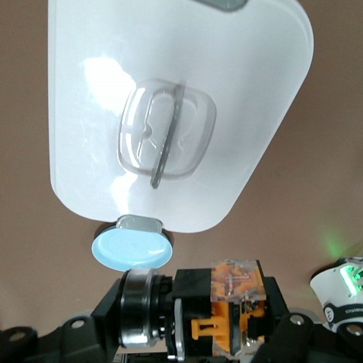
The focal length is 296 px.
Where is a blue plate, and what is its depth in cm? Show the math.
Location: (133, 246)
Edges: (92, 245), (170, 256)
Span in pixels = √((170 - 92)² + (256 - 245)²) = 79 px
Physical span ≈ 18.6 cm
Distance = focal length · physical span / span in pixels = 296 · 18.6 / 79 = 69.7 cm
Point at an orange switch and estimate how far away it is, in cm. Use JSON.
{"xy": [232, 301], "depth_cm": 12.0}
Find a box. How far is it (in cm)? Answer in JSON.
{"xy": [175, 112], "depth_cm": 30.5}
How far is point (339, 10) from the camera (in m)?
0.40
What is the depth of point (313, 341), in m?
0.10
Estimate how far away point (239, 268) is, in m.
0.14
